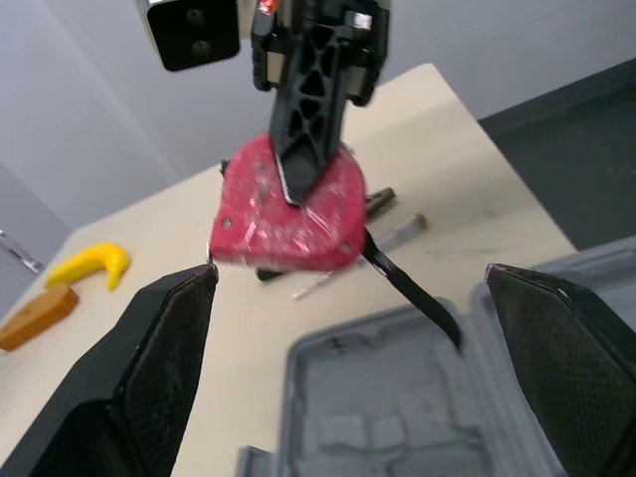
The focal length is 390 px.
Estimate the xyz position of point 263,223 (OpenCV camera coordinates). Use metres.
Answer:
(-0.020, -0.006, 0.142)

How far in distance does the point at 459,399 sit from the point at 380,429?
0.149ft

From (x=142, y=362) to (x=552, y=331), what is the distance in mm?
75

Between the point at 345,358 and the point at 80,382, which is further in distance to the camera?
the point at 345,358

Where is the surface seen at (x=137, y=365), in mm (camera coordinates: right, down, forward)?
(-28, 20, 61)

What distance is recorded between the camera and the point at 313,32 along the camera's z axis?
156 millimetres

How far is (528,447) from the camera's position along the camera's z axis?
0.17 metres

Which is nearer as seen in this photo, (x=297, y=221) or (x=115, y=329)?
(x=115, y=329)

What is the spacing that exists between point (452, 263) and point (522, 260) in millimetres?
47

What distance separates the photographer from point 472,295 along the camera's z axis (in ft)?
0.77

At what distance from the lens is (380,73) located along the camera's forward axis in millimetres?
181

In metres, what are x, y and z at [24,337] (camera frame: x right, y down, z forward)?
(-0.412, 0.136, 0.539)

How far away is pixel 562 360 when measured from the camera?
2.86 inches

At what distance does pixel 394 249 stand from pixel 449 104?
0.24 metres

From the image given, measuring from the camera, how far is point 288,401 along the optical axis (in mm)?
244

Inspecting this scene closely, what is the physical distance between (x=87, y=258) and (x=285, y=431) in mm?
509

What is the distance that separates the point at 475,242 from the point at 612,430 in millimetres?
248

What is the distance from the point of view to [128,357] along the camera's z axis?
0.199ft

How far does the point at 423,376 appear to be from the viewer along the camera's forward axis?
0.23 metres

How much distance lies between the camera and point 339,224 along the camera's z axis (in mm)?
144

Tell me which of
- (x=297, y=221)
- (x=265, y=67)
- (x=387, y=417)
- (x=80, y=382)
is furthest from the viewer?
(x=387, y=417)

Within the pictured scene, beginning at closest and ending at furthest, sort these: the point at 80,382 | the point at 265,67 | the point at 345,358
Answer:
the point at 80,382, the point at 265,67, the point at 345,358

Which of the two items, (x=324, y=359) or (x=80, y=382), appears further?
(x=324, y=359)
